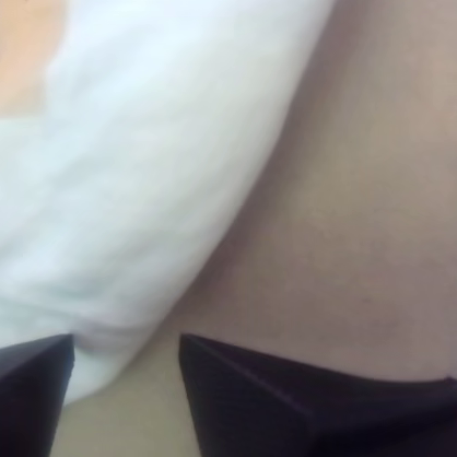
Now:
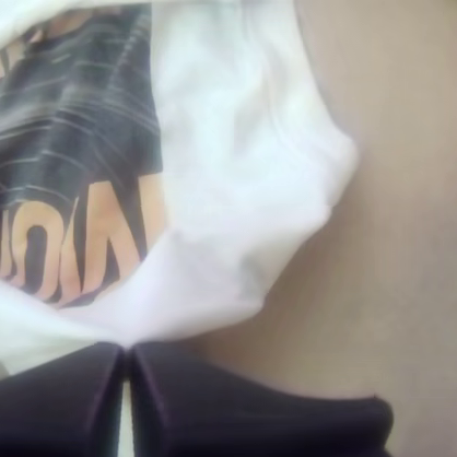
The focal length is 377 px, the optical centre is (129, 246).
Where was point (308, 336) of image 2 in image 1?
[340, 111]
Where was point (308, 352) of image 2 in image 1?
[339, 143]
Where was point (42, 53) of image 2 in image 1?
out of view
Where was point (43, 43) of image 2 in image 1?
out of view
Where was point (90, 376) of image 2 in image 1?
on the gripper
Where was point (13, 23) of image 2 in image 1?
out of view
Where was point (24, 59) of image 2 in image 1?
out of view
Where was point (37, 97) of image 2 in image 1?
out of view
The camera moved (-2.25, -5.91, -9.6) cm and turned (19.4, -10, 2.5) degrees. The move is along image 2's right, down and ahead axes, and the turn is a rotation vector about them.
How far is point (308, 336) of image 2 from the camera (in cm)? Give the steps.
Match in image 1: (340, 111)
Lens distortion: too large to triangulate
Depth ≈ 18.1 cm
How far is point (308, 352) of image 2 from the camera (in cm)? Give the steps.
Match in image 1: (339, 143)
Lens distortion: too large to triangulate
Depth ≈ 18.1 cm
